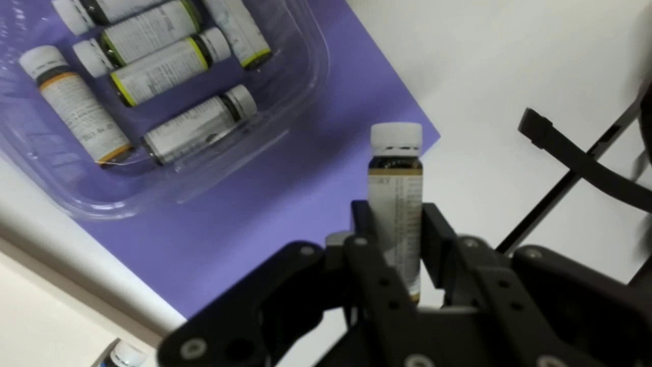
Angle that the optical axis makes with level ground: 70°
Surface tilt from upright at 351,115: 89°
